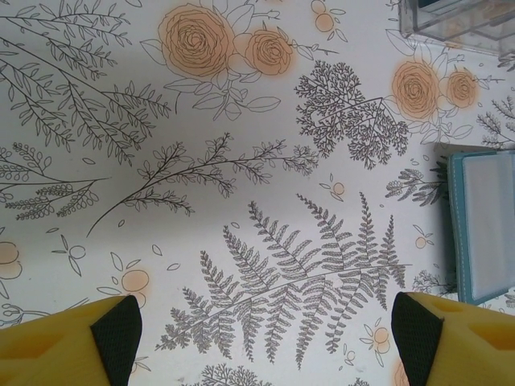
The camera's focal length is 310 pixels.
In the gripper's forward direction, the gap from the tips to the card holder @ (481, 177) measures 13.0 cm.
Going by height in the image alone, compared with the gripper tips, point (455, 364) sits lower.
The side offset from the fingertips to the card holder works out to 15.1 cm right.
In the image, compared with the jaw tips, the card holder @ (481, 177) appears higher.
